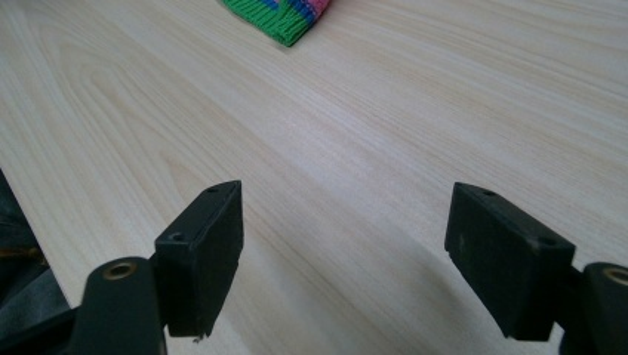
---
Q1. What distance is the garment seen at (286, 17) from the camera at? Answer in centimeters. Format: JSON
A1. {"value_cm": 19.3}

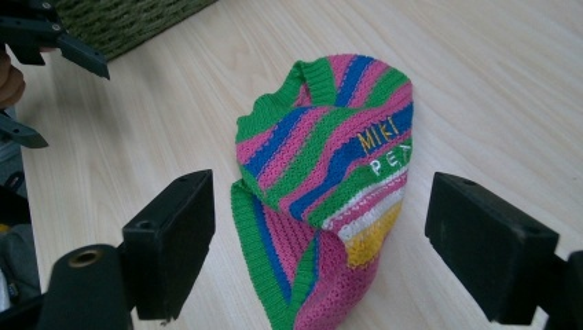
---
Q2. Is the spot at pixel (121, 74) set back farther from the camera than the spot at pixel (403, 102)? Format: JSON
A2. {"value": true}

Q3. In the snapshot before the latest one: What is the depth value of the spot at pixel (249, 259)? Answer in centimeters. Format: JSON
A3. {"value_cm": 12.8}

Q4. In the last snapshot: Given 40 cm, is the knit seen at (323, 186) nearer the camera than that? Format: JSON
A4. {"value": true}

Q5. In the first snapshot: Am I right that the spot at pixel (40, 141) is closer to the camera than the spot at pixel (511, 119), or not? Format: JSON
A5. {"value": false}

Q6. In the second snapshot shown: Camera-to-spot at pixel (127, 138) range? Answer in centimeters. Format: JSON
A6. {"value_cm": 29.4}

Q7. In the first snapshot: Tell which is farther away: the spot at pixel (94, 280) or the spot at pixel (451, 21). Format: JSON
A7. {"value": "spot at pixel (451, 21)"}

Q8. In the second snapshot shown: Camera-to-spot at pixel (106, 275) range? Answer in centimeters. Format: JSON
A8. {"value_cm": 5.7}

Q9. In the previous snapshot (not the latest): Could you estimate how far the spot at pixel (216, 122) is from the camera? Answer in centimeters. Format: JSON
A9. {"value_cm": 16.9}

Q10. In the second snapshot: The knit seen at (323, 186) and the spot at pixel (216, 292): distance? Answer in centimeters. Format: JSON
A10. {"value_cm": 11.6}

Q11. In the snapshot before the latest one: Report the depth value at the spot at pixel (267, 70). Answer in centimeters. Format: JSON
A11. {"value_cm": 18.3}

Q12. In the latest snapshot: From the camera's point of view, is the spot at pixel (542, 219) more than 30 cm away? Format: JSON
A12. {"value": false}

